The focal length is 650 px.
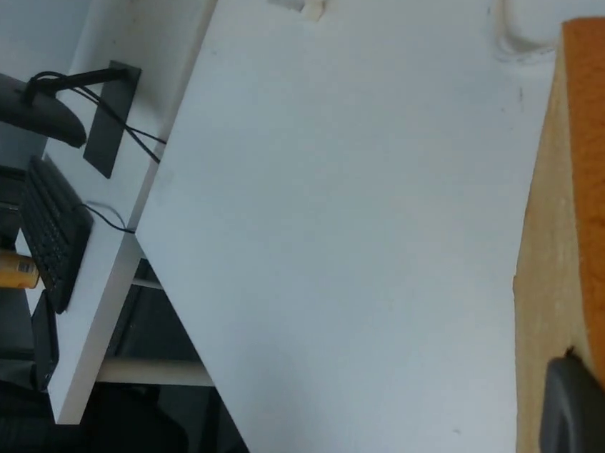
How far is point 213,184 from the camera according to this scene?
0.69 metres

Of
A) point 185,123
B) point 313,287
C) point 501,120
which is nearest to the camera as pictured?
point 501,120

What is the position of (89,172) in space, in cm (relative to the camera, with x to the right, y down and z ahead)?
(-36.5, -9.2, 116.8)

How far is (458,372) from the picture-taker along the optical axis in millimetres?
351

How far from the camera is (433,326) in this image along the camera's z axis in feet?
1.23

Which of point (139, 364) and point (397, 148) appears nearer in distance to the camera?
point (397, 148)

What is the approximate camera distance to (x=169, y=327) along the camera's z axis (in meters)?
2.85

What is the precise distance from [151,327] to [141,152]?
2205 millimetres

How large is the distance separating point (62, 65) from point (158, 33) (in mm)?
713

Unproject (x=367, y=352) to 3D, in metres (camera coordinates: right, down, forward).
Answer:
(0.043, 0.083, 0.422)

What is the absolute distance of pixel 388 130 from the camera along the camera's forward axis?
1.494 feet

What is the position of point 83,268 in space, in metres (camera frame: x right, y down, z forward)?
(-0.351, 0.069, 1.084)

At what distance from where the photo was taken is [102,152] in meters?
1.11

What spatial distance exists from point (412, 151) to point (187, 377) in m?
0.92

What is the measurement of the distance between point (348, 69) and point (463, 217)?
7.65 inches

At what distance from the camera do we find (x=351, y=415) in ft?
1.38

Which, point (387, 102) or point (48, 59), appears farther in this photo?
point (48, 59)

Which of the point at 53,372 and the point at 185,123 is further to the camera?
the point at 53,372

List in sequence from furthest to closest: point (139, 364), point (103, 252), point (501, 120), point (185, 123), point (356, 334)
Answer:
point (139, 364) > point (103, 252) > point (185, 123) > point (356, 334) > point (501, 120)

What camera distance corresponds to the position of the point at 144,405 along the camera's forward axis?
1.77 meters

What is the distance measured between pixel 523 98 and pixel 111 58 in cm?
97.0

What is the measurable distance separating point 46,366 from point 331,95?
83.0 cm

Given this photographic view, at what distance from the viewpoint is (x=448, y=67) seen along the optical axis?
0.41 m
